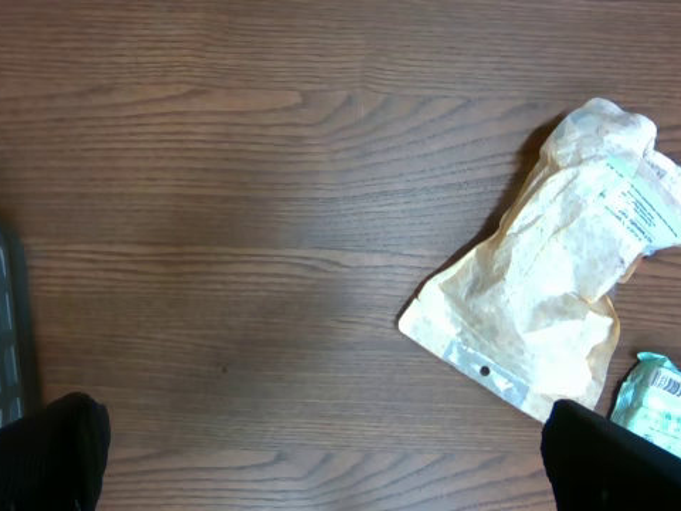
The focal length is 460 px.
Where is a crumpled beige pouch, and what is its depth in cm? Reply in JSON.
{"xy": [568, 270], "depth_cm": 32.7}
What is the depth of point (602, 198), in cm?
30.8
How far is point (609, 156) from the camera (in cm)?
30.9
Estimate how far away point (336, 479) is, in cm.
36.8
